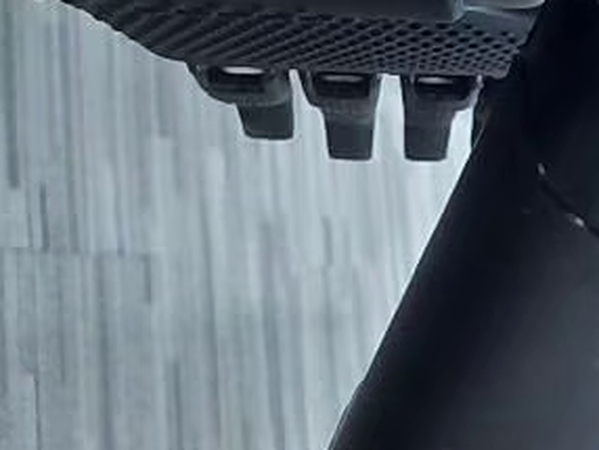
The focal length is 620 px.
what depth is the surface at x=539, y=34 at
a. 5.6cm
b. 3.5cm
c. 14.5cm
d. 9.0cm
a
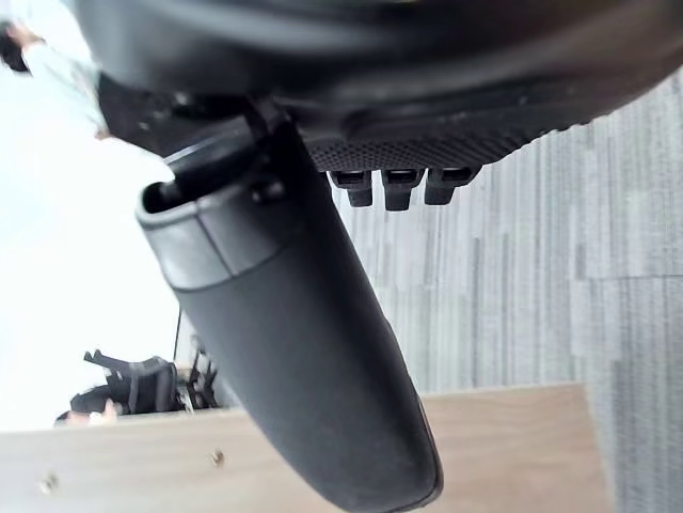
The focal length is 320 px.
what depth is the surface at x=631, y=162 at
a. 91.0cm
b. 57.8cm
b
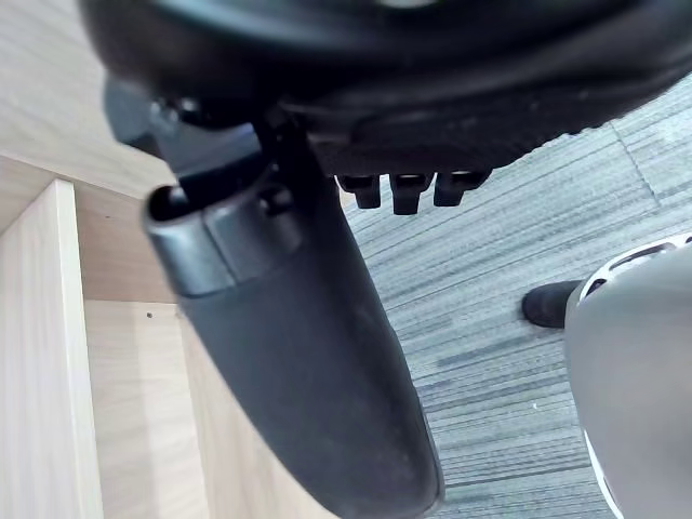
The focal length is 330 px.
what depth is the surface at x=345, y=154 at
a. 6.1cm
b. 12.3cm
a
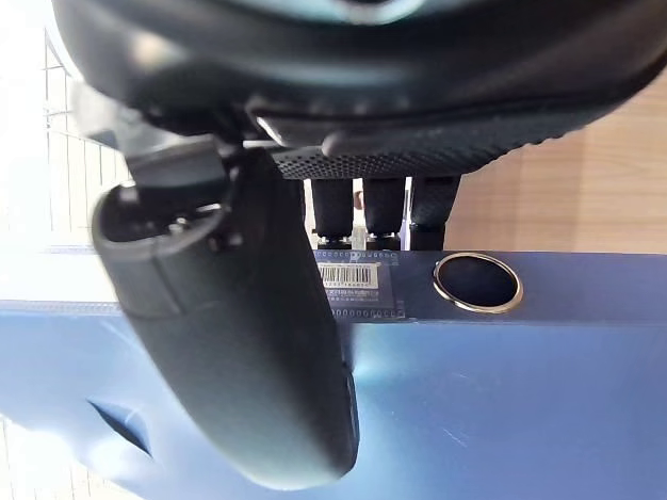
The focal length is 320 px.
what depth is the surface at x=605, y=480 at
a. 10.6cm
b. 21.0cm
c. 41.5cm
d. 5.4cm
a
